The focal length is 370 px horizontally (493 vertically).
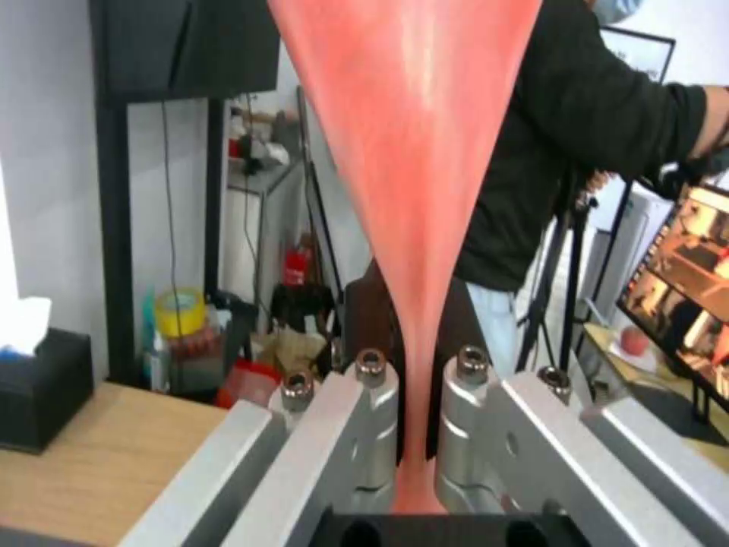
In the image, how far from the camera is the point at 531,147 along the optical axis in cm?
86.1

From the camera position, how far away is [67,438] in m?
0.58

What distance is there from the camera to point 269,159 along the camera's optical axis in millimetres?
2034

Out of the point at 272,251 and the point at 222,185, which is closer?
the point at 222,185

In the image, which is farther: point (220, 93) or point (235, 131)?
point (235, 131)

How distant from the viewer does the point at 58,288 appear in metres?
0.73

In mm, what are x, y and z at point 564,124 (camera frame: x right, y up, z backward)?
(412, 236, -765)

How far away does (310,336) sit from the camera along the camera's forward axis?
2.19 m

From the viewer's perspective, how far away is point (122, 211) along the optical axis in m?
0.76

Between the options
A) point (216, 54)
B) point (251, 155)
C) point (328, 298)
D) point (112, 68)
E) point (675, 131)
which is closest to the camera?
point (112, 68)

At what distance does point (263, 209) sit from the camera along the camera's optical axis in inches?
69.50

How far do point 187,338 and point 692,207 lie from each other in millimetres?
1581

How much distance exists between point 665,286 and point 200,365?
1.45m

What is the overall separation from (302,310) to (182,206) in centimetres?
114.4

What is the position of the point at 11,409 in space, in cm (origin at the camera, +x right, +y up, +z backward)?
(-51.4, -14.4, -52.0)

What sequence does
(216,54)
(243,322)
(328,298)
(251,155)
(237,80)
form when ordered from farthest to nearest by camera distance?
1. (328,298)
2. (251,155)
3. (243,322)
4. (237,80)
5. (216,54)

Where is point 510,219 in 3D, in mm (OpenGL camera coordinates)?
(358, 104, -922)

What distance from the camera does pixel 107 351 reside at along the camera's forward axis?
35.15 inches

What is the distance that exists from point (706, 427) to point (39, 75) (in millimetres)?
1680

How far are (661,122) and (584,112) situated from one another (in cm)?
13.3

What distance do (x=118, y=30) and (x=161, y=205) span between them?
20.69 inches

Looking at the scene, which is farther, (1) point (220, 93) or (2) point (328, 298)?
(2) point (328, 298)

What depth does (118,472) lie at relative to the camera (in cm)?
56.0
